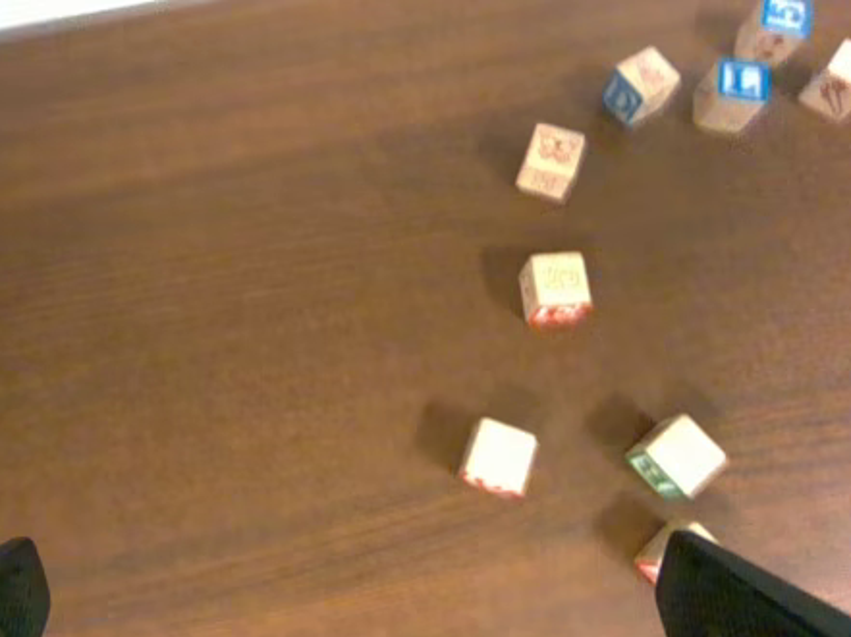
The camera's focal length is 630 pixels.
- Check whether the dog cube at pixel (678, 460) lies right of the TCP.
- Yes
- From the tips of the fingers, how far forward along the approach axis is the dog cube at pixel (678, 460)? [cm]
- 19.5 cm ahead.
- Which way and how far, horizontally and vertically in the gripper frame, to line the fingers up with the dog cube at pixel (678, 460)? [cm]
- Shift 16.7 cm right and 12.3 cm down.
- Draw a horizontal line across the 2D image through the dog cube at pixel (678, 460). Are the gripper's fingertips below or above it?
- In the 2D image, the gripper's fingertips are below the dog cube at pixel (678, 460).
